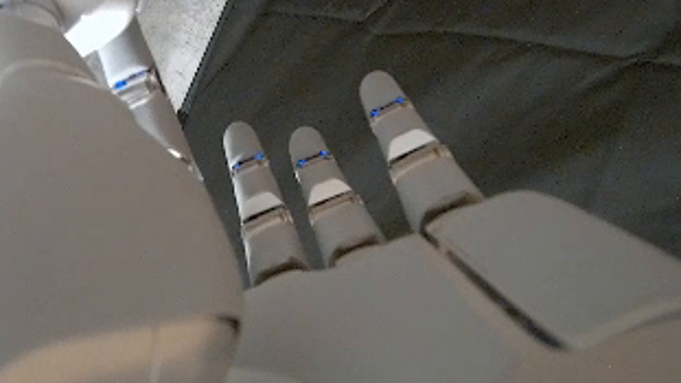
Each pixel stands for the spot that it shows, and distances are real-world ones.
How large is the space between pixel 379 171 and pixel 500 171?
0.128 m

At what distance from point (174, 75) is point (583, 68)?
0.627 m

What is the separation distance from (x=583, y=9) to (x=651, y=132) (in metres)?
0.115

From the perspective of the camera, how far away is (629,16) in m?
0.459

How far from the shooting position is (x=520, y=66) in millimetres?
505

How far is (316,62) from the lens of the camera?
2.181 feet

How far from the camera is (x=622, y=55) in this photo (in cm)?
45.8

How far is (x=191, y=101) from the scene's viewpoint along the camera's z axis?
836 millimetres

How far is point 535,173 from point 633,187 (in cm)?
7.0

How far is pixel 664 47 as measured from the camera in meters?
0.442

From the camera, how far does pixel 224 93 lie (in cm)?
78.0

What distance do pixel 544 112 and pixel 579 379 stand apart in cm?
46.0

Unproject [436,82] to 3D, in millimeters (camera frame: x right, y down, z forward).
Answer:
(97, -110, 554)

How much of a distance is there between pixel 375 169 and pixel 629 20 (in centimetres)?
25.5

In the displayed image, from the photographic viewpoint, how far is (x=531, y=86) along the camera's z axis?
1.628 ft

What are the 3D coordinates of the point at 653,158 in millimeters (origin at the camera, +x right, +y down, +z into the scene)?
(232, -26, 437)

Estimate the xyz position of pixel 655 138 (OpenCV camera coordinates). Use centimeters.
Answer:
(23.5, -4.0, 43.8)

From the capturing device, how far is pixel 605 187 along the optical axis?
1.488 feet
